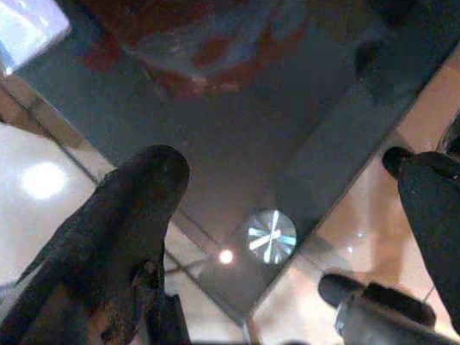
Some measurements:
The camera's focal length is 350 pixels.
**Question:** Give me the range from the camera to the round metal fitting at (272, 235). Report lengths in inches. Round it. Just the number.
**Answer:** 8

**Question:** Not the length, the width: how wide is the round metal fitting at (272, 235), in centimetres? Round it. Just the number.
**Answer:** 3

